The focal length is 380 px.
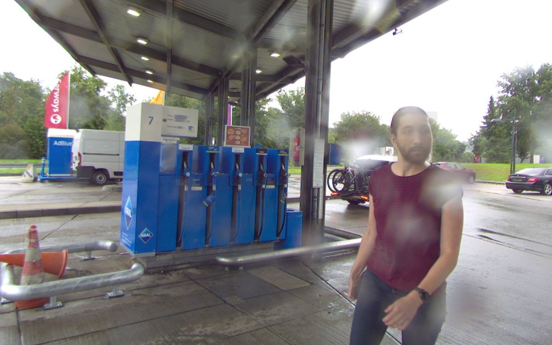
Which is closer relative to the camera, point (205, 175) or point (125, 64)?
point (205, 175)

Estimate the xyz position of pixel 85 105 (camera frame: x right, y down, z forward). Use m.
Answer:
(-22.90, -7.76, 43.87)

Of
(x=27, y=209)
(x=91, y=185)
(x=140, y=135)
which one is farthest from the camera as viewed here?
(x=91, y=185)

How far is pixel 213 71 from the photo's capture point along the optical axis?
17353 millimetres

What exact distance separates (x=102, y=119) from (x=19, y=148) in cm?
852

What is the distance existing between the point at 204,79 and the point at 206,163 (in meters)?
16.8

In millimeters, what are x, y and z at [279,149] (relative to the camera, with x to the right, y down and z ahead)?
(42, -337, 5708)

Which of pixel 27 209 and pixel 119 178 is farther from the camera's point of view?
pixel 27 209

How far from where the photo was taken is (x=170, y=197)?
4.76 m

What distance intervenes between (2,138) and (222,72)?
30377 millimetres

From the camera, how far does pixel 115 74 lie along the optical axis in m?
23.5

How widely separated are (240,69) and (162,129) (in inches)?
301

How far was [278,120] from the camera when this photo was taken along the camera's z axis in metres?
64.7

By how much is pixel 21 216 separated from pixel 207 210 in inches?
212

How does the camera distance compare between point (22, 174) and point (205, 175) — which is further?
point (22, 174)

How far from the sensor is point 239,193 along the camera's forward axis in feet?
17.6

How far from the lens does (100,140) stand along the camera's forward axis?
1668 cm

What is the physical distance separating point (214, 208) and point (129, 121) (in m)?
1.56

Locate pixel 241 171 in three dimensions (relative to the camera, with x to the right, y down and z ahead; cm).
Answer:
(-51, -1, 555)

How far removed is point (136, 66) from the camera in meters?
20.1

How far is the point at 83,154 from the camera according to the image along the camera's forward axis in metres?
16.2

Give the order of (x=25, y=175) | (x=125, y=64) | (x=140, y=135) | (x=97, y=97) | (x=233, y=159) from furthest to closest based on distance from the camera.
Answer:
(x=97, y=97) > (x=125, y=64) > (x=25, y=175) > (x=233, y=159) > (x=140, y=135)

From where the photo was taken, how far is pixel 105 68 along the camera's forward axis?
21.9 meters
